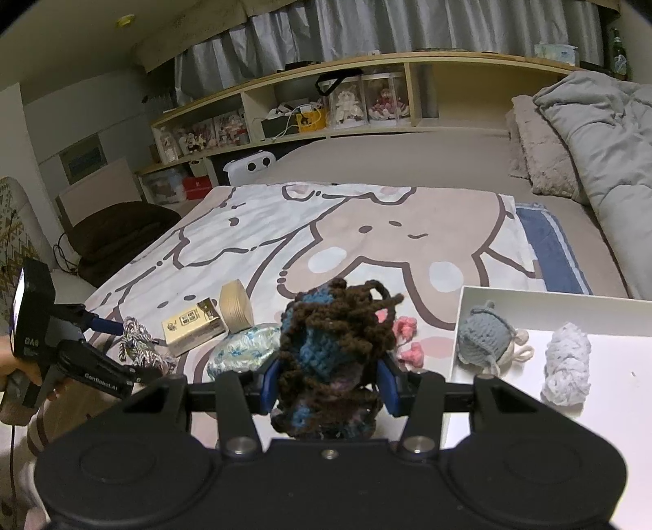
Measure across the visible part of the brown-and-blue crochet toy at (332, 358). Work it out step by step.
Actual size: about 4.0 cm
Edges: (279, 353), (376, 363)
Size in pixels = sqrt((376 - 279)^2 + (363 - 353)^2) = 98 px
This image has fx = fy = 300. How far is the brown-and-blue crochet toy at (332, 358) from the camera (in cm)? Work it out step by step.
Depth = focal length * actual size / size in pixels = 300 * 4.0 / 98 = 12.2 cm
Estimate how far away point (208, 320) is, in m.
0.335
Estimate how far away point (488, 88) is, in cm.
93.4
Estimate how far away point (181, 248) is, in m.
0.534
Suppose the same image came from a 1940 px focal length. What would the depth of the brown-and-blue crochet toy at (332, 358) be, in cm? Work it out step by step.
Depth = focal length * actual size / size in pixels = 1940 * 4.0 / 98 = 79.2 cm
